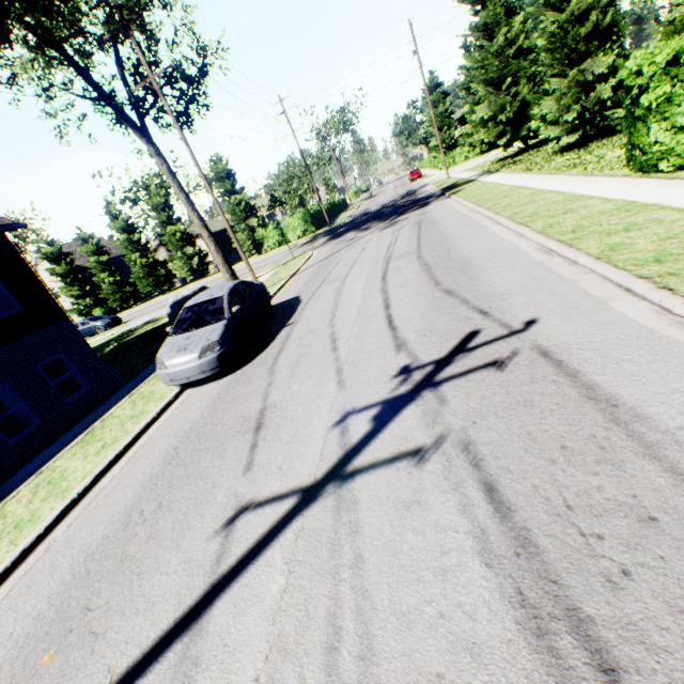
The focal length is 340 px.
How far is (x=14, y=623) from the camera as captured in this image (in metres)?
3.75

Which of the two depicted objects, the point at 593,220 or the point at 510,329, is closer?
the point at 510,329

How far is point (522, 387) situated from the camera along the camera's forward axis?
3.92 m

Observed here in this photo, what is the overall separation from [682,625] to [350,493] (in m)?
2.41

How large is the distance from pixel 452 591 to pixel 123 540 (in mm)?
4041

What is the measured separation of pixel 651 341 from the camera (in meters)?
3.78

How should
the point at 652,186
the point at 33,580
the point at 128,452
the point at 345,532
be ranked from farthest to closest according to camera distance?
the point at 652,186 > the point at 128,452 > the point at 33,580 > the point at 345,532

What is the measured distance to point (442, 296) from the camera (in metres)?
7.24

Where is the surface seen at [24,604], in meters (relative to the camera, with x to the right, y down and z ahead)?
(-3.68, 3.03, 3.96)

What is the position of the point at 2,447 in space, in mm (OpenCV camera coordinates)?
(-9891, 3069, 9969)

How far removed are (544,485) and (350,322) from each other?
5.70 m

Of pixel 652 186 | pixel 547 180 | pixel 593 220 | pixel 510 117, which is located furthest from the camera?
pixel 510 117

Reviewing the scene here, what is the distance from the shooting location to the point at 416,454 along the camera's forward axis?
3.62m

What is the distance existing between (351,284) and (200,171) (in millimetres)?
8631

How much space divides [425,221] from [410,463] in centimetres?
1491

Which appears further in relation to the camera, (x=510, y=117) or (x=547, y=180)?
(x=510, y=117)

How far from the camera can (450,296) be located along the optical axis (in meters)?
7.09

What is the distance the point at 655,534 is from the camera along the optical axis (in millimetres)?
2217

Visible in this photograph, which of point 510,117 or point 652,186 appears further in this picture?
point 510,117

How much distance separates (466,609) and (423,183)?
43858 millimetres

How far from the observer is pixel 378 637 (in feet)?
7.57

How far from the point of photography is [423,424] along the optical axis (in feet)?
13.1

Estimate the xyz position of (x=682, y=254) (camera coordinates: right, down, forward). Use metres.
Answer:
(4.85, -1.24, 4.88)
